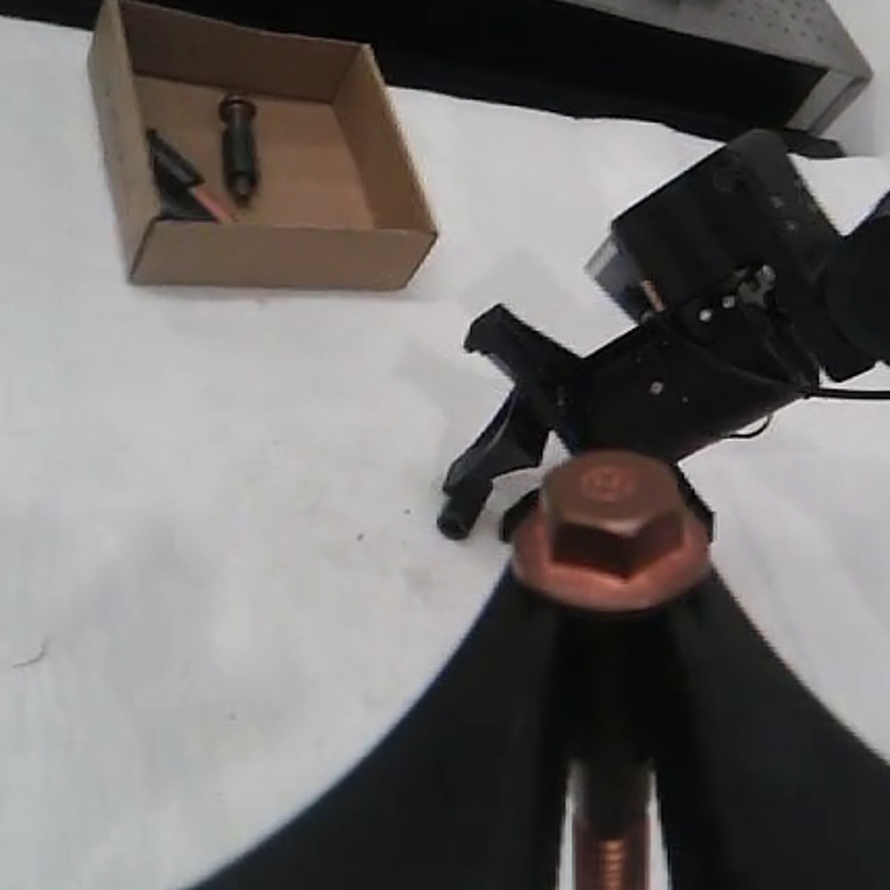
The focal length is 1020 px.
The photo places the cardboard box at a depth of 0.578 metres.
The span of the cardboard box from edge to edge is 0.156 metres.
